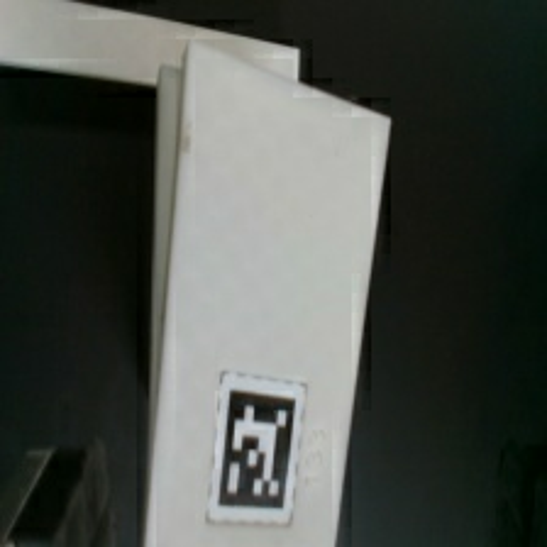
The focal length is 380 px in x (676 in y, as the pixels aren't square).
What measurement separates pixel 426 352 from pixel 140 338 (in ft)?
0.76

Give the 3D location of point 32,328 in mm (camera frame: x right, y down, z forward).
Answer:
(-153, 21, 242)

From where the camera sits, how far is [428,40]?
29.8cm

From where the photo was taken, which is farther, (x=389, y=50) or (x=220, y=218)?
(x=389, y=50)

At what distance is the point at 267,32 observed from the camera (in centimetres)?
26.3

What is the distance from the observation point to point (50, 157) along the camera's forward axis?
23.3 cm

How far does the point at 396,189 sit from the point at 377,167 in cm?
21.1

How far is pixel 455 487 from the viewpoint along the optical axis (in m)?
0.36

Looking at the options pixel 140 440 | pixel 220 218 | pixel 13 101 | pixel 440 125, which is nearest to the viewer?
pixel 220 218

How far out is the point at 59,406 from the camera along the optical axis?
9.93 inches

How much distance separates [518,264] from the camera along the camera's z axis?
0.35 m

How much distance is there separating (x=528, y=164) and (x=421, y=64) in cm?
12.3

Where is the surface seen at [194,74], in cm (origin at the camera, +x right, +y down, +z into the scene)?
(-2.0, -2.7, 9.4)

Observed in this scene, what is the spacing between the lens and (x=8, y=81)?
0.22m

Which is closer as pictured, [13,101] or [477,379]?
[13,101]

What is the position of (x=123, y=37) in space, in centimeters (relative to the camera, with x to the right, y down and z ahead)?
(-8.4, -7.1, 21.0)

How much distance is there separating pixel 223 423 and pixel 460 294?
287 millimetres

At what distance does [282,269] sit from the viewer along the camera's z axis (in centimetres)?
10.4

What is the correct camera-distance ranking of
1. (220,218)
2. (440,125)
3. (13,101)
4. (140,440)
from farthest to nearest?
1. (440,125)
2. (140,440)
3. (13,101)
4. (220,218)

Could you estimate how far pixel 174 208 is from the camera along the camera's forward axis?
0.10 metres

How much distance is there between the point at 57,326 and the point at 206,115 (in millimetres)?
198

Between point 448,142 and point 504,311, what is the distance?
0.363 feet

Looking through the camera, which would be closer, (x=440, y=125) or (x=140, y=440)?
(x=140, y=440)
